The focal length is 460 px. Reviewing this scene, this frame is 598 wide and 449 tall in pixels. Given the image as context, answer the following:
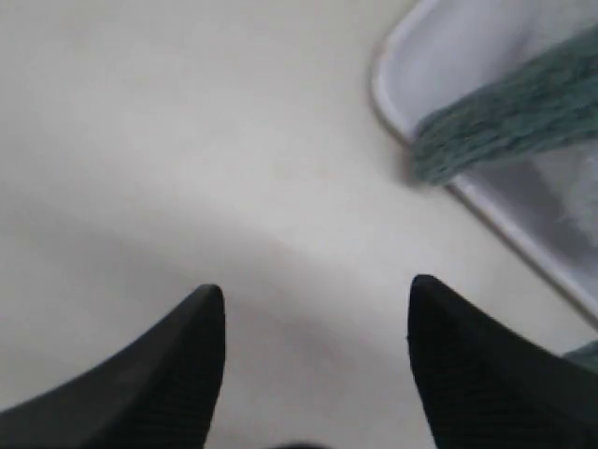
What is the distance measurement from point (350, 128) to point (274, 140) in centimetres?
3.9

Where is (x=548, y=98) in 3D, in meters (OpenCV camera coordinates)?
(0.082, -0.035, 0.151)

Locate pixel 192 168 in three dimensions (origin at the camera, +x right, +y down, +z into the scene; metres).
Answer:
(-0.051, -0.018, 0.224)

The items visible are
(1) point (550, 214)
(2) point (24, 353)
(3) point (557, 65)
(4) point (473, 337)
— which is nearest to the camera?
(4) point (473, 337)

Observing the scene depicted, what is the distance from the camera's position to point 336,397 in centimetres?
22.6

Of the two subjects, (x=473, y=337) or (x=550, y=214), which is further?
(x=550, y=214)

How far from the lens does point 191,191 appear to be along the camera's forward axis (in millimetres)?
223

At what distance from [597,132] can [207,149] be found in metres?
0.159

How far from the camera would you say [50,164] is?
0.217 metres

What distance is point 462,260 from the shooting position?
23.6cm

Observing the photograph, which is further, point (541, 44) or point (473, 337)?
point (541, 44)

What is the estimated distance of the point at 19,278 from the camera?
21.4 centimetres

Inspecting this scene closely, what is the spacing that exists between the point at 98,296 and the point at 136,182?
56 millimetres

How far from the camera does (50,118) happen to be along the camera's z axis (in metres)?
0.218

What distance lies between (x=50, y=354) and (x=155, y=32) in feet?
0.520

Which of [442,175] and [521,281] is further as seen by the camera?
[521,281]

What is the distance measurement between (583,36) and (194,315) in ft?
0.454

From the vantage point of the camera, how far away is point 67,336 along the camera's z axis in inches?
8.43

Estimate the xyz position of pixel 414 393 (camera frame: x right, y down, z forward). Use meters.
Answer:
(0.058, 0.093, 0.231)

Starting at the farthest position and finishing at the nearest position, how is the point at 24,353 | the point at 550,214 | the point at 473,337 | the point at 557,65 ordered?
the point at 550,214, the point at 24,353, the point at 557,65, the point at 473,337

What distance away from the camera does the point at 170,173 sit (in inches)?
8.76

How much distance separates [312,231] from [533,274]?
0.387 feet

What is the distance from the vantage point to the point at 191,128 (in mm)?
224
